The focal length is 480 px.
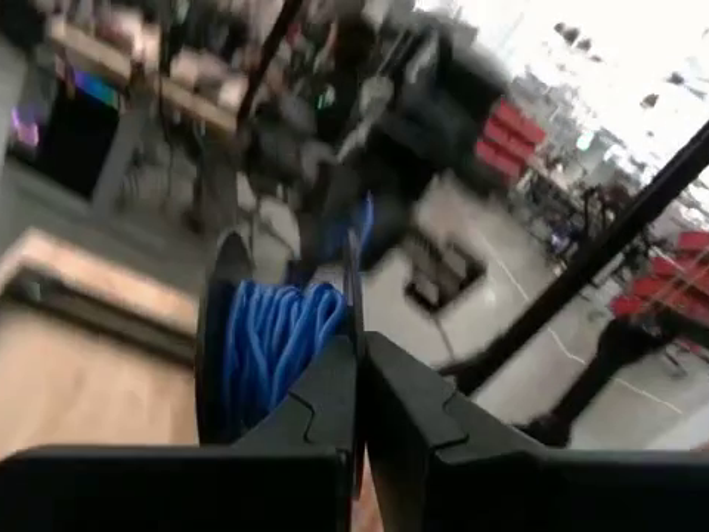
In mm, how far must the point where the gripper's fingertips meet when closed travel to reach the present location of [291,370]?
16

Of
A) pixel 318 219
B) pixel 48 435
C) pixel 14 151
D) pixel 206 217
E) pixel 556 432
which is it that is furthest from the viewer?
pixel 206 217

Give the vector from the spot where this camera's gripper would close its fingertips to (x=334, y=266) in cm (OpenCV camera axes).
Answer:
(-1.2, -2.0, 15.7)

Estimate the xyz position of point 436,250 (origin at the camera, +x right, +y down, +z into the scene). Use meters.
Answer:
(0.053, -0.010, 0.319)

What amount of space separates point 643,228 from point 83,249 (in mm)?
2004

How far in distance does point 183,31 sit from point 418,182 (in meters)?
1.90

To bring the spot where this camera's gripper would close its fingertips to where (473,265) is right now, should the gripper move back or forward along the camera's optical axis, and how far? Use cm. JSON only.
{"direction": "forward", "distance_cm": 20.8}

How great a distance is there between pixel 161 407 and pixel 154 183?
231.6 centimetres

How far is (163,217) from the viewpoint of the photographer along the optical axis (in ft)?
8.17

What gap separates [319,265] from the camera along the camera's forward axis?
266 mm

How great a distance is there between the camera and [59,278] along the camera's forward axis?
0.70 metres

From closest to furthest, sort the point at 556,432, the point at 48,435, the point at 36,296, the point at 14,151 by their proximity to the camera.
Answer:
1. the point at 48,435
2. the point at 36,296
3. the point at 556,432
4. the point at 14,151

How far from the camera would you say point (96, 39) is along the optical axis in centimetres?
180.0

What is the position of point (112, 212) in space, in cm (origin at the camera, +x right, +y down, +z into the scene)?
(-119.2, -26.7, 226.6)

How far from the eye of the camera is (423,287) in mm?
332

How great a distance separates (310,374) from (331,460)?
46 millimetres

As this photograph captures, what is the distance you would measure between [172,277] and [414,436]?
2268 millimetres

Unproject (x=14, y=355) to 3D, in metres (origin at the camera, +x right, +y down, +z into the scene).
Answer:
(-0.447, 0.118, 0.588)

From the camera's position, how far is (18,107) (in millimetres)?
2009

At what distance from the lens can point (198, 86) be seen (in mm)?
1997

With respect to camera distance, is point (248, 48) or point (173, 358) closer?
point (173, 358)

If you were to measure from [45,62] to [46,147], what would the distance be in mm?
361

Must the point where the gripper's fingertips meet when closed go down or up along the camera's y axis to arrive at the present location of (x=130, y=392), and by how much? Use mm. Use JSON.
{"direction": "down", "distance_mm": 159}

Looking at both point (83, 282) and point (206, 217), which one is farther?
point (206, 217)

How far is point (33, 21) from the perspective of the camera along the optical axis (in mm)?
2905

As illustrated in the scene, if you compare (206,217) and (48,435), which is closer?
(48,435)

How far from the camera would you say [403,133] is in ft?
1.02
